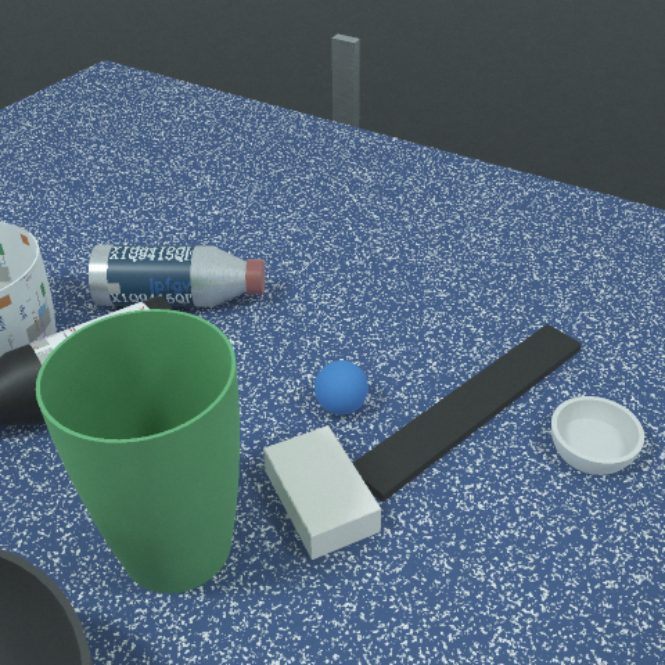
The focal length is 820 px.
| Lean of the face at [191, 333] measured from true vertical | 1° |
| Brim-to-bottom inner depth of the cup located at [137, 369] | 147 millimetres |
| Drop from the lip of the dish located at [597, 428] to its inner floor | 16 millimetres |
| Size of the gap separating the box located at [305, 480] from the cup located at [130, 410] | 33 millimetres |
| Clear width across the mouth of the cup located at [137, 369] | 96 millimetres |
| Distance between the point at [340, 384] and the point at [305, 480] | 82 millimetres |
